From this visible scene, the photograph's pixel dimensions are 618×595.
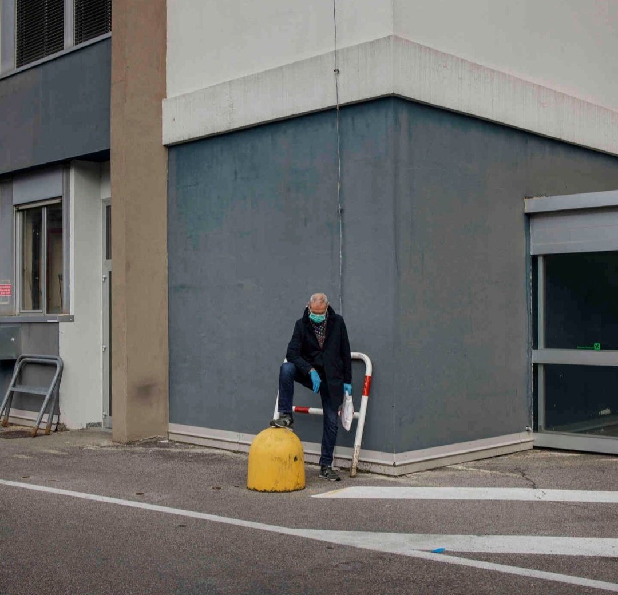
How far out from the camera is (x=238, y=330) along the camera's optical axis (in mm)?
10789

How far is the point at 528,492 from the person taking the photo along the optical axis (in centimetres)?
825

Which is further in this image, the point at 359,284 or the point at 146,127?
the point at 146,127

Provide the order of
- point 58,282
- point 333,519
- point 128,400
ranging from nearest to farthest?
point 333,519
point 128,400
point 58,282

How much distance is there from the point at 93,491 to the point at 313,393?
108 inches

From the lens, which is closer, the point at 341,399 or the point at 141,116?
the point at 341,399

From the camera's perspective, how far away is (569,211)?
1063 cm

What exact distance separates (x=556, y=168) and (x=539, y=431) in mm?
3355

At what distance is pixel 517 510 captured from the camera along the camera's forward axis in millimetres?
7527

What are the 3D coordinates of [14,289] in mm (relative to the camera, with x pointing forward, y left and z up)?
(14172, 4719, 133)

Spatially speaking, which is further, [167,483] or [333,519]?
[167,483]

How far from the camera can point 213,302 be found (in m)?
11.1

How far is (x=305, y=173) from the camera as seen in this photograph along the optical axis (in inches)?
395

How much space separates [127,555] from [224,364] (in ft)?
16.3

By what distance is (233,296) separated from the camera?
10.9 metres

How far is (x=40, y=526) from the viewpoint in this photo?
22.9ft

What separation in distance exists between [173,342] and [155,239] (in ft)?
4.50

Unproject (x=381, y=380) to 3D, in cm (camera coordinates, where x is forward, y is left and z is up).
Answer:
(923, -75, -87)

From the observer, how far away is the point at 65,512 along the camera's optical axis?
7.48 metres

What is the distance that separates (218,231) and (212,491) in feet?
12.3

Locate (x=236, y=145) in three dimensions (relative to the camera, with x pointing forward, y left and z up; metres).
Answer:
(10.90, 0.89, 1.87)

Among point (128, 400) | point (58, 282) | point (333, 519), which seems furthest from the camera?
point (58, 282)

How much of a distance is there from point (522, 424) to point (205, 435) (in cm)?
392
